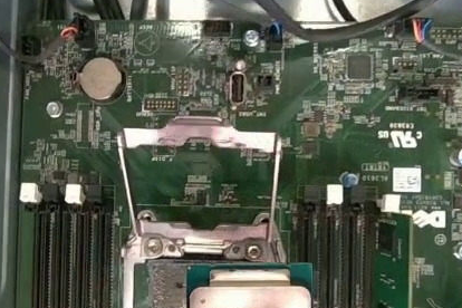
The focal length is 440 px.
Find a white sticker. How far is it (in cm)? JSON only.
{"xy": [405, 177], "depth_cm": 20.7}
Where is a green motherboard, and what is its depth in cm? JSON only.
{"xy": [374, 115], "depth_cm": 20.9}
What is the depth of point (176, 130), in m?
0.209
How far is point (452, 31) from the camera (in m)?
0.209
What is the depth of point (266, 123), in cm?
21.0
